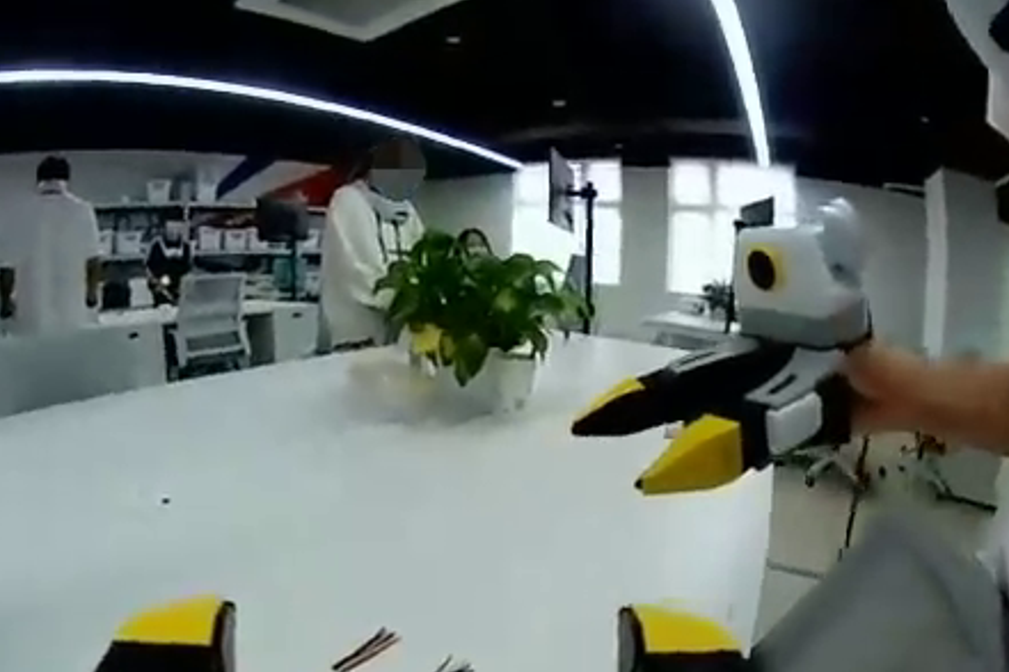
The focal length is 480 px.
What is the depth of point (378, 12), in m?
2.417
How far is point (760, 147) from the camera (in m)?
3.868
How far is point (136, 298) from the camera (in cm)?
460.0
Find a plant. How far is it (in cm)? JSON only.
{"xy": [467, 302], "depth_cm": 81.8}
